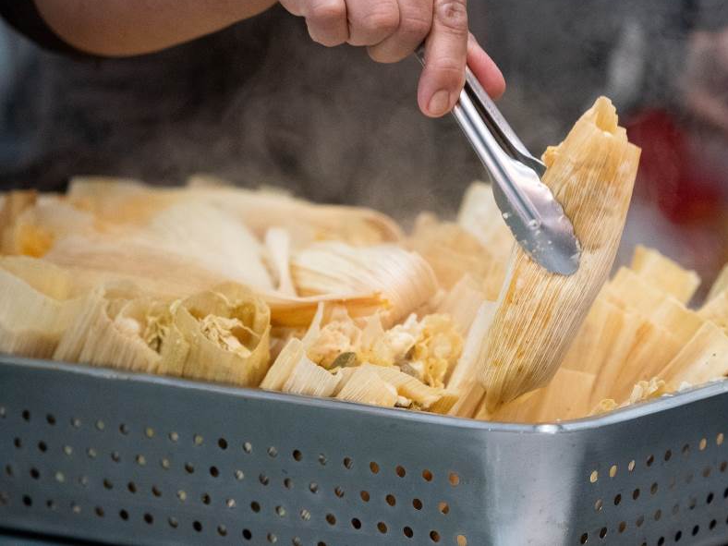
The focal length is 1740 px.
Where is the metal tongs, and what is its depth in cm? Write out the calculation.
Position in the image: (515, 181)
Endpoints: (421, 50), (568, 273)
Apparent span = sqrt((568 - 421)**2 + (273 - 50)**2) = 267 px
Physical span ~ 15.0 cm
Distance from the camera = focal length * physical span / apparent span = 1740 * 15.0 / 267 = 97.8 cm
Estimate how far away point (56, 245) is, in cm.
116.6
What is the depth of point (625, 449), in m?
0.966
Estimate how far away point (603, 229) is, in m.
0.988
